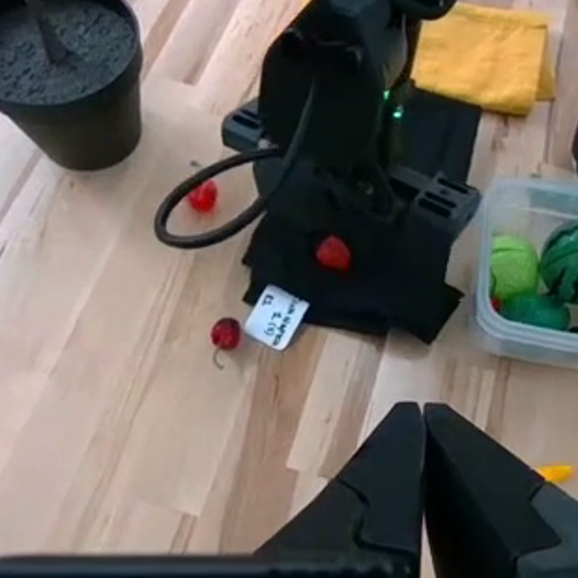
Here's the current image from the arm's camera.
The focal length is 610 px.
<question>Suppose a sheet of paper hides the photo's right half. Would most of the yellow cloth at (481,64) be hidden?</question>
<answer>yes</answer>
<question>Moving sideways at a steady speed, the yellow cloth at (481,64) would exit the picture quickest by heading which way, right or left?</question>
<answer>right</answer>
